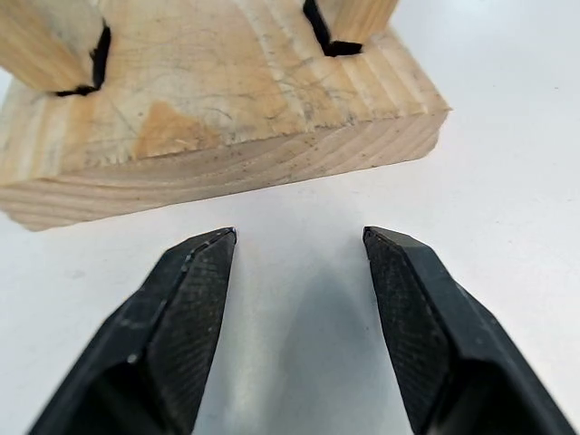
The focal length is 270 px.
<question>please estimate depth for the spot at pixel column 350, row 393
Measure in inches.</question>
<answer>Its depth is about 3.3in.</answer>
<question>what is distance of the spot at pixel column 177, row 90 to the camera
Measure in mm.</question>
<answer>It's 106mm away.</answer>
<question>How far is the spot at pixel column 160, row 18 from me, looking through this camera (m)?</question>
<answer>0.129m, roughly.</answer>
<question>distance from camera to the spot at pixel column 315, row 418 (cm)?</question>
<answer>About 8.0cm from the camera.</answer>
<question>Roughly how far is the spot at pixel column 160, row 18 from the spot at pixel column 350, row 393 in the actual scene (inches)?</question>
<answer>My estimate is 6.9in.</answer>
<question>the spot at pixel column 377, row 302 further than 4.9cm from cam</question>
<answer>yes</answer>
